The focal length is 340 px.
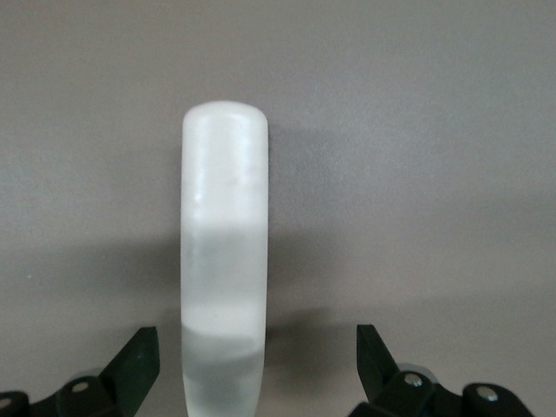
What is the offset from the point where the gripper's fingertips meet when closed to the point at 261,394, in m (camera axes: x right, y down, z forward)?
(0.000, 0.051, 0.035)

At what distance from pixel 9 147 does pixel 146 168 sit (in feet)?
0.267

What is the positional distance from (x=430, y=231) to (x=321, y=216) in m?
0.065

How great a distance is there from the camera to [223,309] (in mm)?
147

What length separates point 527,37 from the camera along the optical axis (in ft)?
0.637

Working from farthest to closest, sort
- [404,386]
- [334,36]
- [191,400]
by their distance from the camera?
[334,36] → [191,400] → [404,386]

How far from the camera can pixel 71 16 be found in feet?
0.635

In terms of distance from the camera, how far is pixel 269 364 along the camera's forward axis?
0.652ft

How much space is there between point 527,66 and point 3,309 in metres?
0.342

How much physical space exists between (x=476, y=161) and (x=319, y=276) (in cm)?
11.5

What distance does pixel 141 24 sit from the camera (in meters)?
0.194

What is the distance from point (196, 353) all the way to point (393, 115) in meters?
0.164

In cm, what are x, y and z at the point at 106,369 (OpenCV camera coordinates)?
(-6.0, 5.5, 11.5)

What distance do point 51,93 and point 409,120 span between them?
210 mm

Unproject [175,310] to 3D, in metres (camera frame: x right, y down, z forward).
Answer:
(-0.062, 0.060, 0.199)

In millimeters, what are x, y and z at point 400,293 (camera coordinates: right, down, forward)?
(71, 49, 198)

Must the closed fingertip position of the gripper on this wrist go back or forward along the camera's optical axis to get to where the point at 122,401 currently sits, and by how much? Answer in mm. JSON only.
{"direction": "back", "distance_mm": 49}

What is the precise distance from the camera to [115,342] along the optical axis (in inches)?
7.85

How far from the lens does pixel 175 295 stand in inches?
7.81

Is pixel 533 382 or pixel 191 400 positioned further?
pixel 533 382

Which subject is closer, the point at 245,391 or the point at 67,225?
the point at 245,391

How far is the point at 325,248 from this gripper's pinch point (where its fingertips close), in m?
0.062

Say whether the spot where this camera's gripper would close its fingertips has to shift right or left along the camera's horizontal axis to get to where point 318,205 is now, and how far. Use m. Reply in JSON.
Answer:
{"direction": "right", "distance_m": 0.033}

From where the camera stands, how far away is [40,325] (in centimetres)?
19.9

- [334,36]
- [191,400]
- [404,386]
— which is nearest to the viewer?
[404,386]

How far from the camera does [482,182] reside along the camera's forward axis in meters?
0.196
